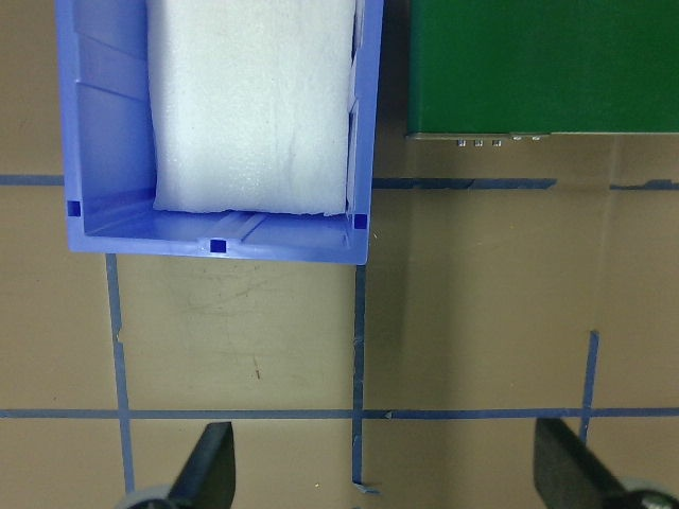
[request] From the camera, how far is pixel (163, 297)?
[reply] 48.1 cm
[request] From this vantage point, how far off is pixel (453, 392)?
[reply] 50.9 cm
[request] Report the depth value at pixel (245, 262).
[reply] 47.5 cm
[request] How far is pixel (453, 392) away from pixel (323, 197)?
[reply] 24.7 cm
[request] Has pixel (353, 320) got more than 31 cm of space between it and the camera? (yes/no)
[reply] yes
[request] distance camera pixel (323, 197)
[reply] 42.9 cm
